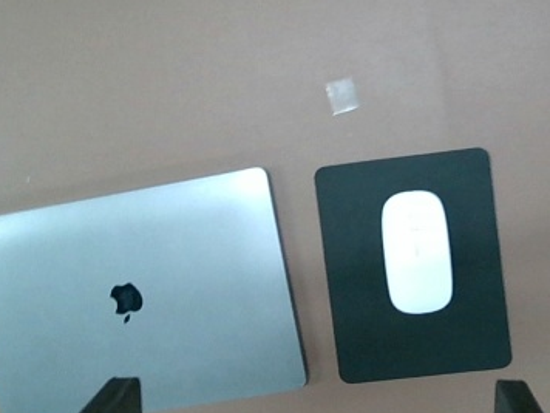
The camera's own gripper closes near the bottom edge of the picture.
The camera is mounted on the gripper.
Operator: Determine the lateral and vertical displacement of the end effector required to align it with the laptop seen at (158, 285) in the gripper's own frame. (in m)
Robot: left 0.177, down 0.083
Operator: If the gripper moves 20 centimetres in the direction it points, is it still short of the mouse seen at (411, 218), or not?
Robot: Yes.
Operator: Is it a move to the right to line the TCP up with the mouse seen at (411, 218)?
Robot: Yes.
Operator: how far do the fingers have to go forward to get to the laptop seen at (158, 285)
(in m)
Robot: 0.391
